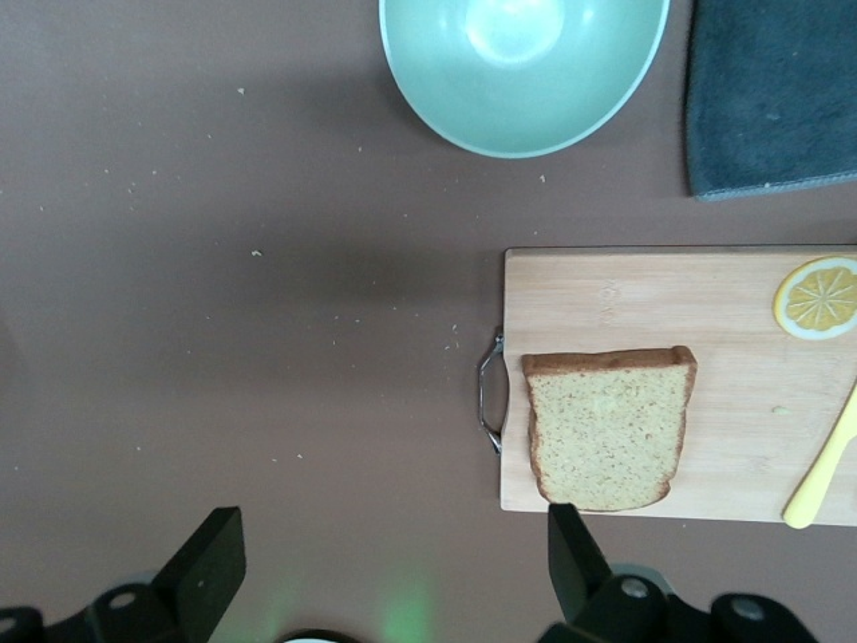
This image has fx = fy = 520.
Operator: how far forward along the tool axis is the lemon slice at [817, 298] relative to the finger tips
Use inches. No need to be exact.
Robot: ~7 inches.
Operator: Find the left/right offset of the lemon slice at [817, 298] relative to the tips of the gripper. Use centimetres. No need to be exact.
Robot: Right by 26 centimetres.
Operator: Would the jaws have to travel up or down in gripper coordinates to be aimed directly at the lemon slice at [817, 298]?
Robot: Up.
